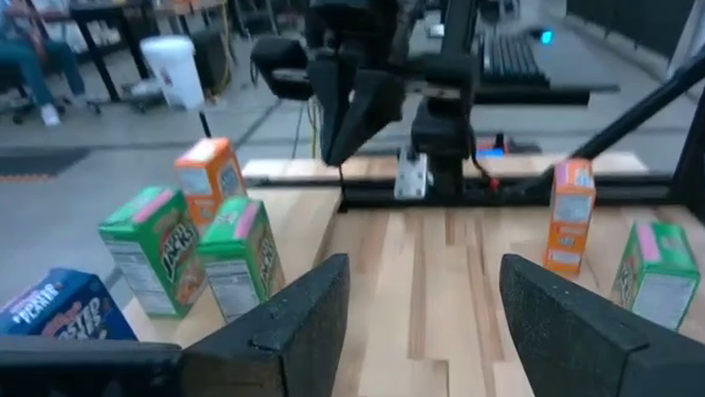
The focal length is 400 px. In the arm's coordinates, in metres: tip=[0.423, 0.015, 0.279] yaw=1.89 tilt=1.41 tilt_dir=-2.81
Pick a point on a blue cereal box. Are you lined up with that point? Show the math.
Blue cereal box: at (65, 308)
Going straight down, the gripper lands: below the image
Error right in the image: about -0.252 m
Error up in the image: about 0.121 m
Image right, in the arm's axes = (cos(yaw), sin(yaw)) = (cos(1.89), sin(1.89)) = (-0.314, 0.949)
Image up, in the arm's axes = (-sin(yaw), cos(yaw)) = (-0.949, -0.314)
Move = error right * image right + error up * image up = -0.252 * (-0.314, 0.949) + 0.121 * (-0.949, -0.314) = (-0.036, -0.277) m
Target = tip + move = (0.423, 0.015) + (-0.036, -0.277) = (0.387, -0.262) m
Distance to move = sqrt((-0.036)^2 + (-0.277)^2) = 0.279 m
Lined up (within 0.02 m)? 0.279 >= 0.02, so no
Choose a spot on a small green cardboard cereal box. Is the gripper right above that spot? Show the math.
Small green cardboard cereal box: at (238, 253)
Going straight down, the gripper lands: below the image
Error right in the image: about -0.144 m
Error up in the image: about 0.176 m
Image right, in the arm's axes = (cos(yaw), sin(yaw)) = (cos(1.89), sin(1.89)) = (-0.314, 0.949)
Image up, in the arm's axes = (-sin(yaw), cos(yaw)) = (-0.949, -0.314)
Move = error right * image right + error up * image up = -0.144 * (-0.314, 0.949) + 0.176 * (-0.949, -0.314) = (-0.122, -0.192) m
Target = tip + move = (0.423, 0.015) + (-0.122, -0.192) = (0.301, -0.177) m
Distance to move = sqrt((-0.122)^2 + (-0.192)^2) = 0.227 m
Lined up (within 0.02 m)? 0.227 >= 0.02, so no
